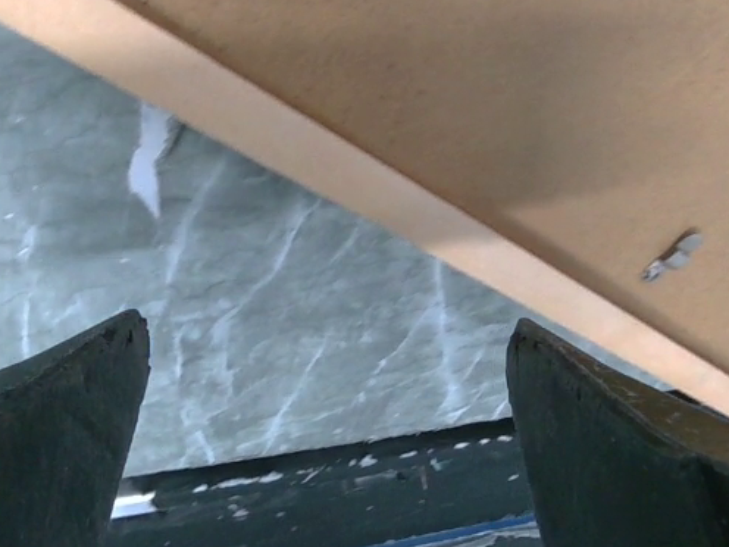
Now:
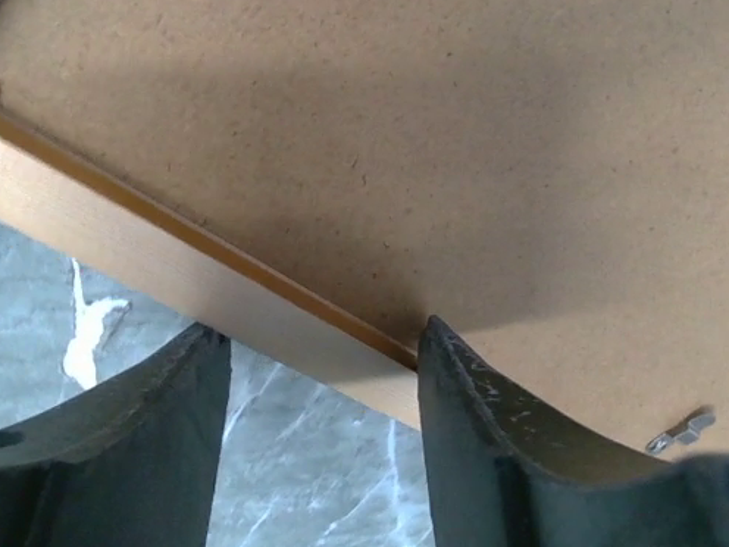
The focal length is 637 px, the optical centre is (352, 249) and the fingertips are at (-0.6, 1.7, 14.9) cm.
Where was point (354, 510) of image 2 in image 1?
[403, 344]
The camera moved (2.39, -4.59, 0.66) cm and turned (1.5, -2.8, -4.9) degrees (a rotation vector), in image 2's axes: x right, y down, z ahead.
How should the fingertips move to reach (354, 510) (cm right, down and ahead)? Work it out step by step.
In image 1: (403, 344)
Lens distortion: small
With the camera's turn undone = (403, 344) rotated by (-1.5, 2.8, 4.9) degrees = (426, 367)
Shift in y = 367 − 510 = -143 px
Pixels from centre = 367 − 249 = 118 px
Depth = (focal length × move down − pixels from centre × move ahead) ÷ shift = (637 × (-4.59) − 118 × 0.66) ÷ (-143) = (-2923.83 − 77.88) ÷ (-143) = -3001.71 ÷ (-143) = 21.0 cm
Right of the camera = (x − centre x) × depth ÷ focal length = (354 − 352) × 21.0 ÷ 637 = 0.1 cm
Down from the camera = (y − centre y) × depth ÷ focal length = (510 − 249) × 21.0 ÷ 637 = 8.6 cm
Offset = (right, down, depth) − fingertips = (0.1, 8.6, 21.0) − (-0.6, 1.7, 14.9) = (0.7, 6.9, 6.1) cm
Between the fingers? no
